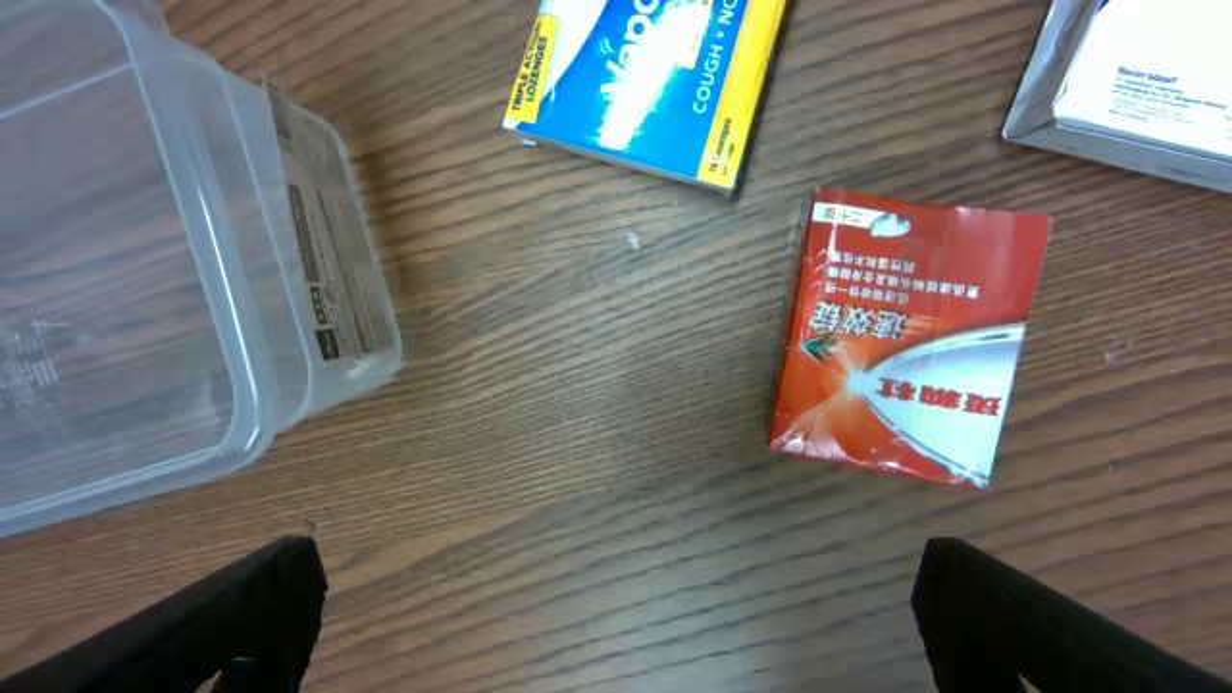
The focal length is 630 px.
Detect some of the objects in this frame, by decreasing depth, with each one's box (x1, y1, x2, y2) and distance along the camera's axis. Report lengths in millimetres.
- clear plastic container: [0, 0, 402, 535], 269 mm
- blue yellow lozenge box: [504, 0, 787, 192], 200 mm
- red medicine box: [770, 189, 1051, 489], 193 mm
- white gray box: [1003, 0, 1232, 192], 171 mm

